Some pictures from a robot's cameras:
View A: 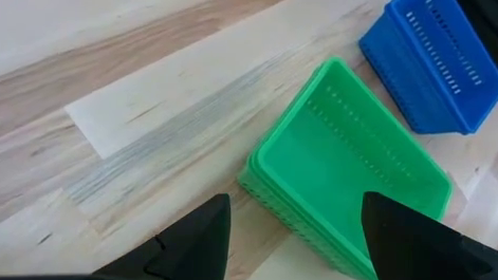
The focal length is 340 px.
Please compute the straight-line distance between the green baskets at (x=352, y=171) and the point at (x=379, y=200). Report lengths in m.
0.23

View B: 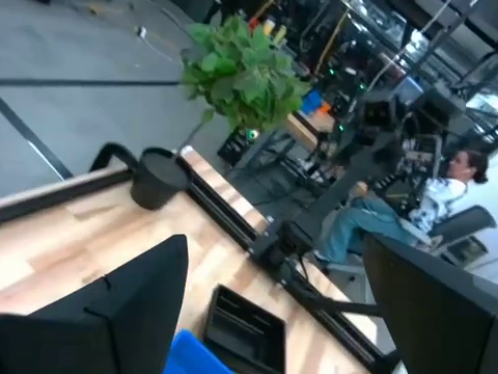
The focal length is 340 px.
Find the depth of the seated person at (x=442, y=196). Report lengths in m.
2.23

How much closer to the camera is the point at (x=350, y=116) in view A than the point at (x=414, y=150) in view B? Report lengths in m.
0.18

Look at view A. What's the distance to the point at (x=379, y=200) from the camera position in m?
0.09

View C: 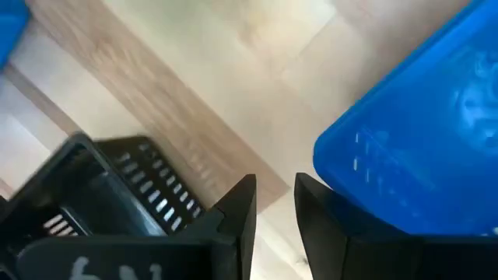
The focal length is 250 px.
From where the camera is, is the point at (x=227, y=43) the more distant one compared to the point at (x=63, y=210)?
no

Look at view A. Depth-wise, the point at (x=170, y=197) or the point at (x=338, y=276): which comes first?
point at (x=170, y=197)

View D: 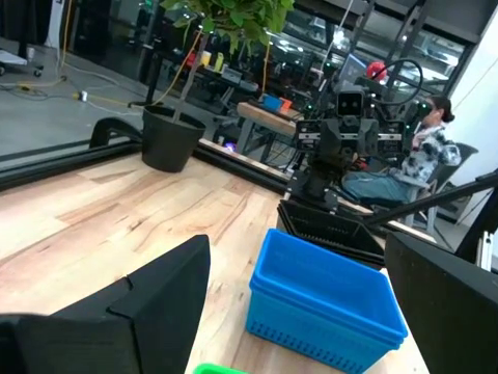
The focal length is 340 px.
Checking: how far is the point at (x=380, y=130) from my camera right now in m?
0.59

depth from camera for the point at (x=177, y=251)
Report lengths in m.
0.09

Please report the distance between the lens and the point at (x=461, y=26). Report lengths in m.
4.41

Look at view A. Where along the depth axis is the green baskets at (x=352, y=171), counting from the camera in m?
0.31

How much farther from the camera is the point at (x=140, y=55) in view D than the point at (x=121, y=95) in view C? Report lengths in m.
4.41

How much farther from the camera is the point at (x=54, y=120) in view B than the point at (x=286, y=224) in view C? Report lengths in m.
1.82

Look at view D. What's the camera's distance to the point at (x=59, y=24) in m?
4.29

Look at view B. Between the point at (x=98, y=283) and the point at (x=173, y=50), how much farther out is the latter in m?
4.14

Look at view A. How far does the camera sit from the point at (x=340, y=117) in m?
0.29

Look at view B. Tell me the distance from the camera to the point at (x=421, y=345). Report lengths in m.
0.08

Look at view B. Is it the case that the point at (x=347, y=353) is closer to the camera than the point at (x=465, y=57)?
yes

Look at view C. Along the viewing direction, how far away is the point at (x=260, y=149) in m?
0.16

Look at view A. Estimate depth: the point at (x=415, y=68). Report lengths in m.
0.33

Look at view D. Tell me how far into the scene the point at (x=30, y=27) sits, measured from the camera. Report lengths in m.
3.69

